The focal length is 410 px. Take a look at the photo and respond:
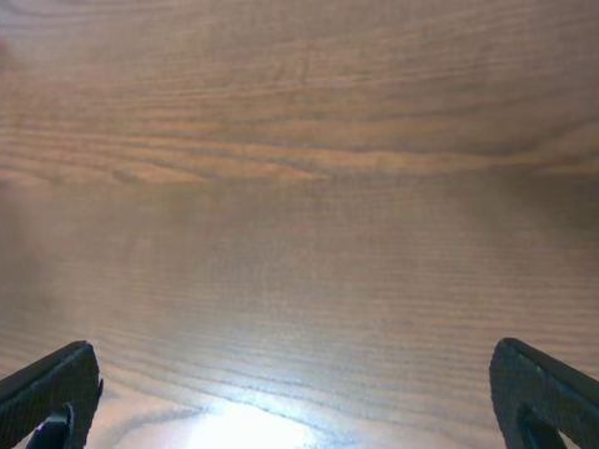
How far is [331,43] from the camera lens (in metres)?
0.340

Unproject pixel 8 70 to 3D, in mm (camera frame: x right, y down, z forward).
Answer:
(-341, -180, 459)

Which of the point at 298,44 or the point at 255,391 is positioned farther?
the point at 298,44

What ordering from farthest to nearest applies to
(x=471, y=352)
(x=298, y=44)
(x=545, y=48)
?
(x=298, y=44) → (x=545, y=48) → (x=471, y=352)

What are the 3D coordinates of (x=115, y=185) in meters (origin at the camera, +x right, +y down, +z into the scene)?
(-0.173, -0.037, 0.374)

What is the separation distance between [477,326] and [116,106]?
1.220ft

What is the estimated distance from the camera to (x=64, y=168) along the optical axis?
397 mm

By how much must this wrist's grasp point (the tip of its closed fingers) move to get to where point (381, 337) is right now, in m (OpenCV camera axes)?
(0.058, 0.042, 0.181)

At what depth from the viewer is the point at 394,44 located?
0.323 m

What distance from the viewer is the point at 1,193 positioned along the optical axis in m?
0.415

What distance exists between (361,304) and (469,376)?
8.0 cm

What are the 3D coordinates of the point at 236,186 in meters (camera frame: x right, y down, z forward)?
(-0.053, -0.032, 0.336)

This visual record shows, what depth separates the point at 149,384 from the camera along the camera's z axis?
12.49 inches

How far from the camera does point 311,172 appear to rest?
319 mm

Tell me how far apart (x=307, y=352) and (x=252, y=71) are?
24.1 centimetres

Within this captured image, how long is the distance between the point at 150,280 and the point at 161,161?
107 mm

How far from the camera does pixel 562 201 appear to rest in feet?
0.865

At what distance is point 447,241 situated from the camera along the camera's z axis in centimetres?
27.8

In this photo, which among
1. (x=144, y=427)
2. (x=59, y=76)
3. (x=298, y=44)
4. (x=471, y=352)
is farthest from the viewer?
(x=59, y=76)

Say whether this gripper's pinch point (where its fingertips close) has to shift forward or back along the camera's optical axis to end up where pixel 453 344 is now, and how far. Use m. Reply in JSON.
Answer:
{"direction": "forward", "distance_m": 0.167}

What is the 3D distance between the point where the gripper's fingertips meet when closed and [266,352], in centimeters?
21.1

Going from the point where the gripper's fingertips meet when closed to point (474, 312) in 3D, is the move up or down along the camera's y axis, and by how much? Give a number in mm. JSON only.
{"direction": "down", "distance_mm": 22}

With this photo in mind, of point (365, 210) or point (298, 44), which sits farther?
point (298, 44)

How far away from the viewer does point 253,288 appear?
0.310 meters

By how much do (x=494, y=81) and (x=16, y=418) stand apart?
0.325 m

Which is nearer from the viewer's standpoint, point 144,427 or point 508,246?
point 508,246

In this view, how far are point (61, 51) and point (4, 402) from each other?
19.02 inches
